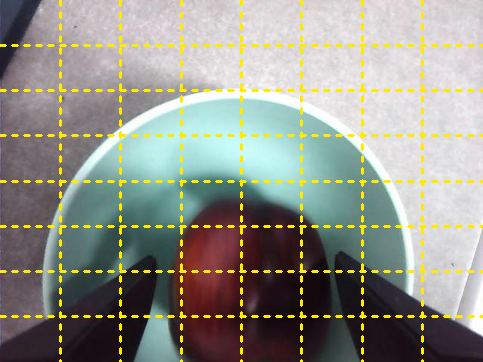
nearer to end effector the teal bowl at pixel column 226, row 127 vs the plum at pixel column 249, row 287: plum
